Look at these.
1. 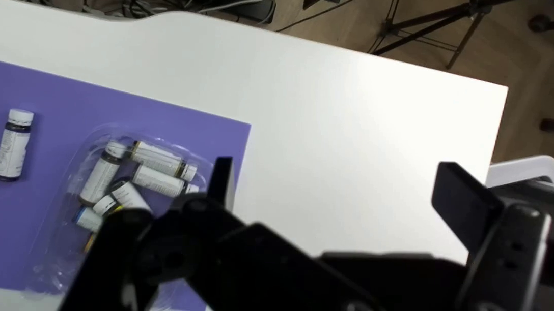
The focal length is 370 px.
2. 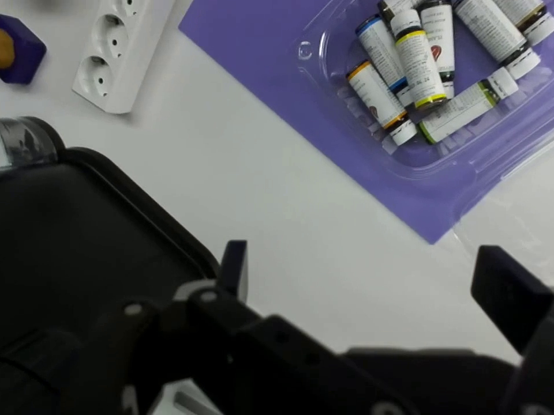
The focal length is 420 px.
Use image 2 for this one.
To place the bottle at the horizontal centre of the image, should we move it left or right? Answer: left
